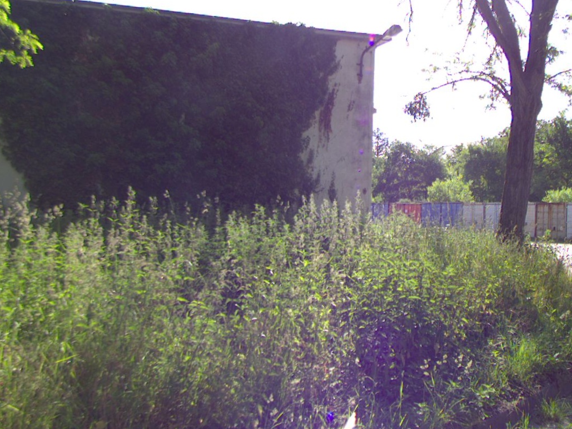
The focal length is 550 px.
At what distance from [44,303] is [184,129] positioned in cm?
779

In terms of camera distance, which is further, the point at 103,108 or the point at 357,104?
the point at 357,104

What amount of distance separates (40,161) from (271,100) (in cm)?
479

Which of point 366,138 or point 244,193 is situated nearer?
point 244,193

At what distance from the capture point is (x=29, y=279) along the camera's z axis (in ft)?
12.7

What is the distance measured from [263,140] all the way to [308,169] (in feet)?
5.55

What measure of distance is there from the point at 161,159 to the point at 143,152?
37 centimetres

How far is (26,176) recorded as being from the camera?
34.6 feet

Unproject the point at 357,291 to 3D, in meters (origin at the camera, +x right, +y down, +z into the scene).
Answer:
(0.66, 0.68, 5.01)

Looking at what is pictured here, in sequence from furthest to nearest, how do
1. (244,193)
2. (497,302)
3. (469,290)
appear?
(244,193), (497,302), (469,290)

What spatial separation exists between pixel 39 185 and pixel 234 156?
3.77 metres

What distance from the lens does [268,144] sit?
12459 millimetres

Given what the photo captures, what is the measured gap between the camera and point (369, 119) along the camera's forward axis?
45.2 feet

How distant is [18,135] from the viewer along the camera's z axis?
411 inches

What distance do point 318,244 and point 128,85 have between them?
654 centimetres

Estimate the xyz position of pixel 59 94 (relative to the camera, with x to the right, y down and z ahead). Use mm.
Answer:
(-4055, -2083, 10569)

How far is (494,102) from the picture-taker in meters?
11.4

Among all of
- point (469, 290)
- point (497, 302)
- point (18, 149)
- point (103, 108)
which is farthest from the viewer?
point (103, 108)

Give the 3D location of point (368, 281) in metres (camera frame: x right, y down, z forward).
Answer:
(0.72, 0.56, 4.75)

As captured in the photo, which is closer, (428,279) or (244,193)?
(428,279)

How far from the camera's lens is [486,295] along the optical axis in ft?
18.6

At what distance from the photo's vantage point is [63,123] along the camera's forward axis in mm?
10616

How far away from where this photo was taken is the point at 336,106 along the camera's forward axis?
13.3 meters
